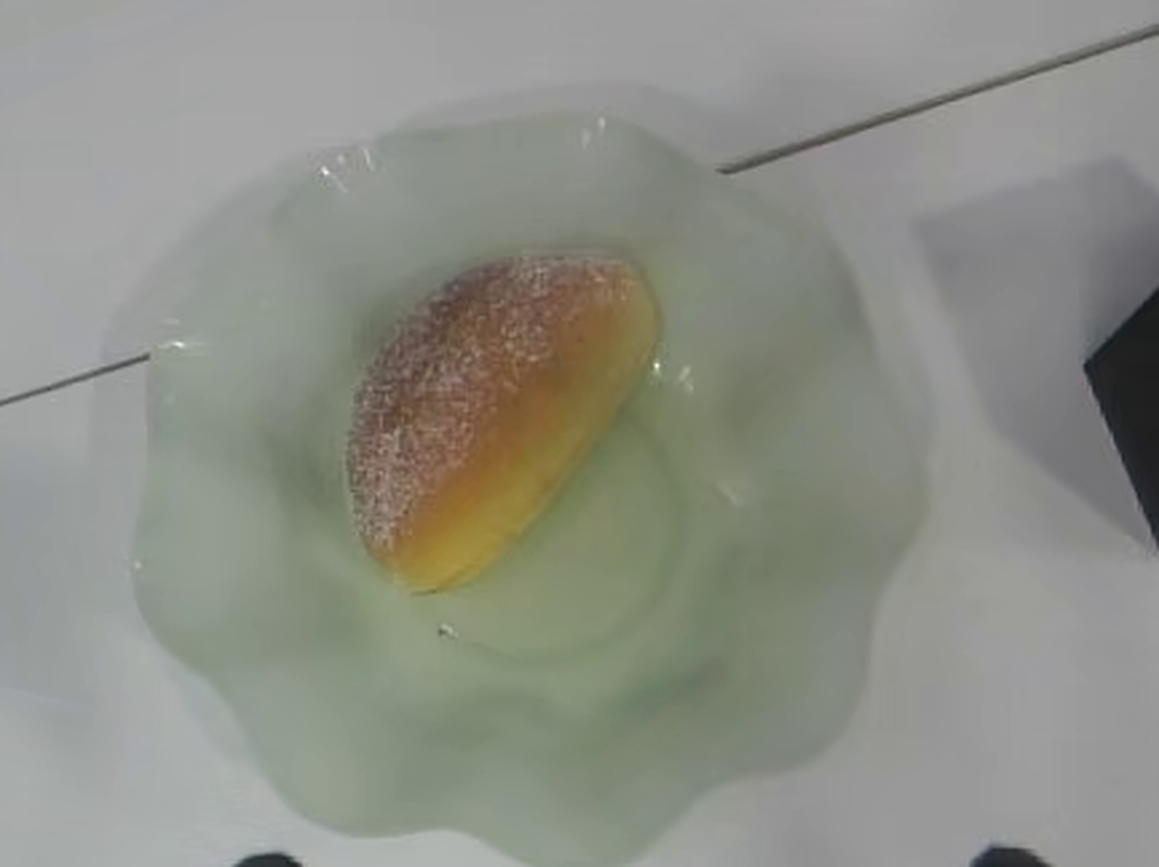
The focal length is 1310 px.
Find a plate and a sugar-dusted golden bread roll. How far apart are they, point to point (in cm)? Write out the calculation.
Plate: pixel (665, 643), depth ~ 40.9 cm
Sugar-dusted golden bread roll: pixel (496, 386), depth ~ 35.9 cm
Difference across the image ~ 8.7 cm
Depth difference = 40.9 - 35.9 = 5.0 cm
Distance = sqrt(difference across the image**2 + depth difference**2) = sqrt(8.7**2 + 5.0**2) = 10.0 cm
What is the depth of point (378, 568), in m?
0.411
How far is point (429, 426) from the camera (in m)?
0.358
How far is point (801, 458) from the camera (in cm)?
39.5
